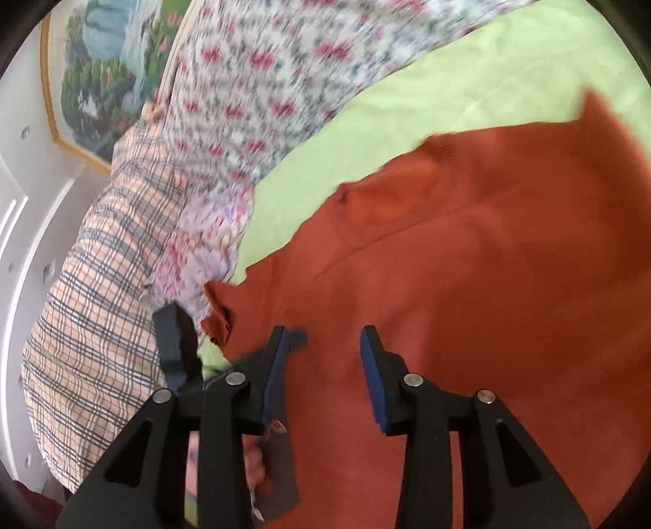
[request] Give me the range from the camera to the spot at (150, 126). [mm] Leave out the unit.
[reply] 582
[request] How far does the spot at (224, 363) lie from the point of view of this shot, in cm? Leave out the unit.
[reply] 42.6
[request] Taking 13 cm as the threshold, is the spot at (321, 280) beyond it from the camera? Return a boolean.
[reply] true
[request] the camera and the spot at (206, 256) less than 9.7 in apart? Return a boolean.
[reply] false
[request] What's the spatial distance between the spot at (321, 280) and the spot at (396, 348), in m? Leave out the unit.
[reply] 0.133
